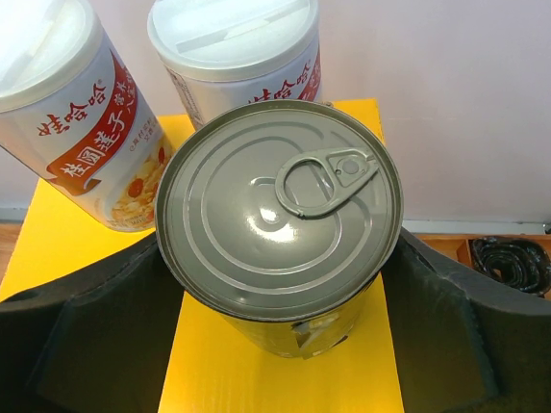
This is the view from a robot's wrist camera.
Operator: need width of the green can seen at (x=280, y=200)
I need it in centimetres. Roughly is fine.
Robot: Roughly 7 centimetres.
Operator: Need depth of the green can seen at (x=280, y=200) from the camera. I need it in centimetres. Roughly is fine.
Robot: Roughly 11 centimetres.
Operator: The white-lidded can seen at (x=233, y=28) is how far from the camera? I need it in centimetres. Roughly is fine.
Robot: Roughly 13 centimetres.
